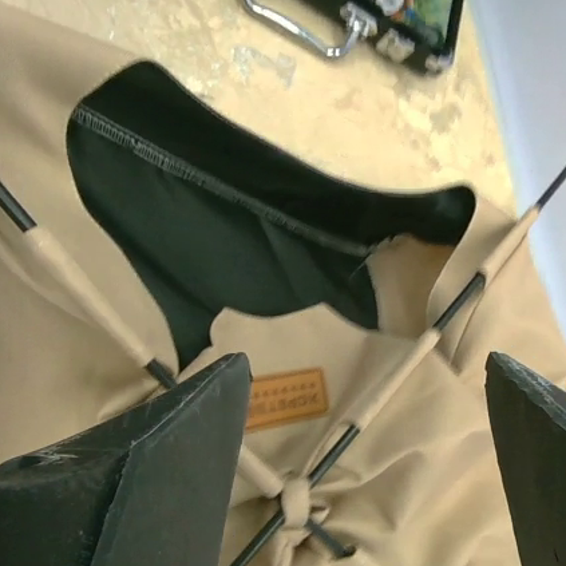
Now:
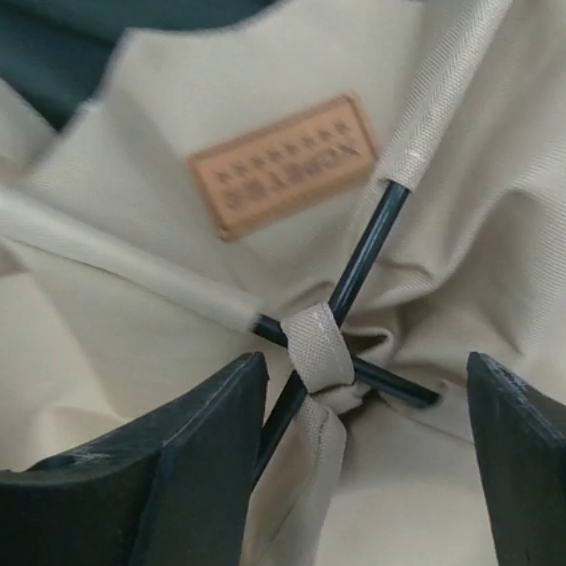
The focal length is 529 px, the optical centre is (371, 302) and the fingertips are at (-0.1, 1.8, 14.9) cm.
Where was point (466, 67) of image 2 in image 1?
[398, 382]
